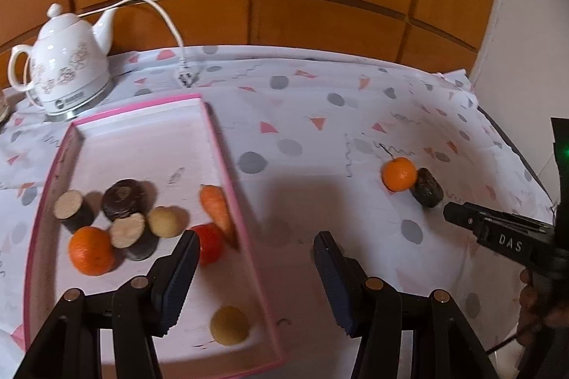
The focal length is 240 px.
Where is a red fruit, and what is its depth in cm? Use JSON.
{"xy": [209, 242], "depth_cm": 16.7}
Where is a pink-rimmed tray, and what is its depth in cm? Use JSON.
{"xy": [61, 180], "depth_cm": 20.9}
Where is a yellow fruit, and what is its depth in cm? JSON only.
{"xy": [229, 325], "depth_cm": 13.6}
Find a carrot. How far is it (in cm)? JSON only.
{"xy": [218, 207], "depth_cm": 19.4}
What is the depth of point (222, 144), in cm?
27.4
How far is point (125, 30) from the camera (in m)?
0.382
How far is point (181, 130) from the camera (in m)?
0.286
